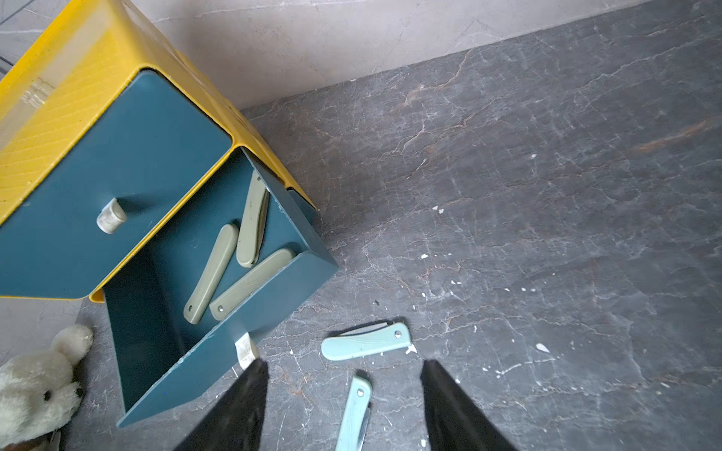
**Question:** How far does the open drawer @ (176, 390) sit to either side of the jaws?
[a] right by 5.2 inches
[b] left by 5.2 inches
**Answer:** b

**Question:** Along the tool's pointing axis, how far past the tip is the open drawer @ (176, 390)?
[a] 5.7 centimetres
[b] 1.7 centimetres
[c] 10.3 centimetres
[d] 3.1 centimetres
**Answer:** a

